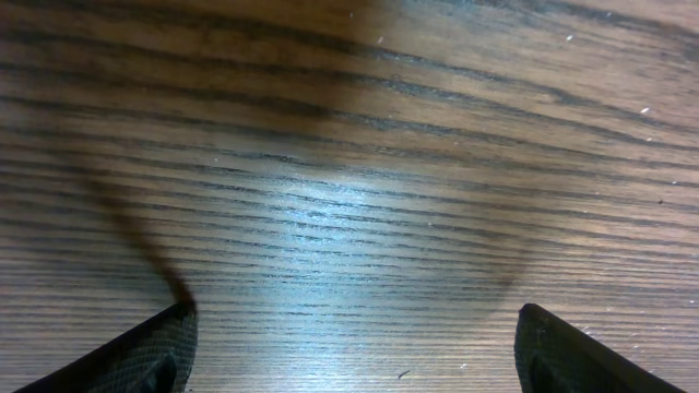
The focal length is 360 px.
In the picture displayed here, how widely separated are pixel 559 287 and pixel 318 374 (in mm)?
83

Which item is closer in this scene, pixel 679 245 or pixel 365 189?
pixel 365 189

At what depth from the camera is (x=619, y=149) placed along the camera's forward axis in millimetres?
77

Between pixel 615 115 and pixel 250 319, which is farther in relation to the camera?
pixel 250 319

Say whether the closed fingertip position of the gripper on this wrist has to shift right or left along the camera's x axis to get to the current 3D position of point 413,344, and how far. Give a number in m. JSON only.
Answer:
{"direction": "right", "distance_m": 0.021}

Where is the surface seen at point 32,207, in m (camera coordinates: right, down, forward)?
(-0.066, 0.002, 0.073)

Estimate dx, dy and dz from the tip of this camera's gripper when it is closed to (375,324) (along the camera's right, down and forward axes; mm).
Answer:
(8, 5, 12)

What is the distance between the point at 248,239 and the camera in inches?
3.27

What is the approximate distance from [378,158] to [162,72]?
42 millimetres

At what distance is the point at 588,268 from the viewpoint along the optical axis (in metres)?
0.100

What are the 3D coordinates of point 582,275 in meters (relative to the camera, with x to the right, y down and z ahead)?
(0.067, 0.023, 0.102)

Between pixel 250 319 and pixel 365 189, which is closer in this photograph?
pixel 365 189

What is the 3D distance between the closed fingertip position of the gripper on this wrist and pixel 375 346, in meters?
0.026

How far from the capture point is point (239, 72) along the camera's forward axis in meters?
0.061

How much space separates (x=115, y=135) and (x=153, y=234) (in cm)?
2.4

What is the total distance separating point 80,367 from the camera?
0.060 meters

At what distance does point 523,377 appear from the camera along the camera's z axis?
91 millimetres

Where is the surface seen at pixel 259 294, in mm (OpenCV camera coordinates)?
(-24, 26, 95)

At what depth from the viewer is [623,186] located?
83mm

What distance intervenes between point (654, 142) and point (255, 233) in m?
0.091

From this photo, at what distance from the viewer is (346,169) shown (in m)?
0.074

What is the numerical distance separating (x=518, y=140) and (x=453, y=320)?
6.2 cm

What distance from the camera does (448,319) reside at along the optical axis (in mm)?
109

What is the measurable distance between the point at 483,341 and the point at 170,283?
0.099m

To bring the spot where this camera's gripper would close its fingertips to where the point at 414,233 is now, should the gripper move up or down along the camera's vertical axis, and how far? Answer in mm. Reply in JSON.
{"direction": "up", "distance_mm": 25}
